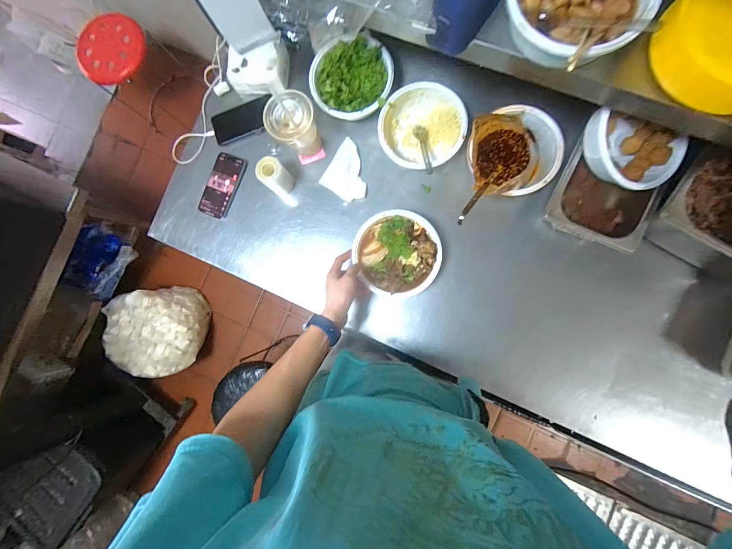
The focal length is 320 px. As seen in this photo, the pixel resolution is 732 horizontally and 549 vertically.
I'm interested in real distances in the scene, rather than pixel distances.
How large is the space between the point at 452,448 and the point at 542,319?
43.1 cm

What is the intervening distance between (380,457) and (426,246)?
1.293 ft

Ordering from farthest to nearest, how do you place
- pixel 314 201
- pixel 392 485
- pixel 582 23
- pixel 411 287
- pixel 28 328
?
pixel 28 328
pixel 314 201
pixel 411 287
pixel 582 23
pixel 392 485

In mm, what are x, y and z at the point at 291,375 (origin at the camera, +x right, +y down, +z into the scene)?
(-106, 143, 449)

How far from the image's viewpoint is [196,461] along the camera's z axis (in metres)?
0.30

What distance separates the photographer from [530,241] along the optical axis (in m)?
0.67

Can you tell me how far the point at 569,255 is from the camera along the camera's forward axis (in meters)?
0.66

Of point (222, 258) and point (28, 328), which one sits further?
point (28, 328)

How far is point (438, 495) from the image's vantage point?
0.27m

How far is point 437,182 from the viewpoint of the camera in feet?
2.19

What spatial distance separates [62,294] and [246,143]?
3.831ft

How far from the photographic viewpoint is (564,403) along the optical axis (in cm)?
62.1

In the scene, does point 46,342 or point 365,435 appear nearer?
point 365,435

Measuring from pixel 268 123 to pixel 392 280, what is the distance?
387 mm

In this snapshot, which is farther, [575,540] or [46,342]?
[46,342]

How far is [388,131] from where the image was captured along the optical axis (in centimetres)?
67.2

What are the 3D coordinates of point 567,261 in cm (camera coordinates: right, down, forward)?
(41.3, -2.6, 65.4)

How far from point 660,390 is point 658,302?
0.550 ft

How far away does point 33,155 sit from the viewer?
1.67m

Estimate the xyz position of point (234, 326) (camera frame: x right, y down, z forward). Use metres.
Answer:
(-0.634, 0.250, 1.535)

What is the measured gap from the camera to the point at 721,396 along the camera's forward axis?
0.59 m

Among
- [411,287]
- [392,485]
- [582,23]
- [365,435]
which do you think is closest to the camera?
[392,485]

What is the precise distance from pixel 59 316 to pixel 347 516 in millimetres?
1634
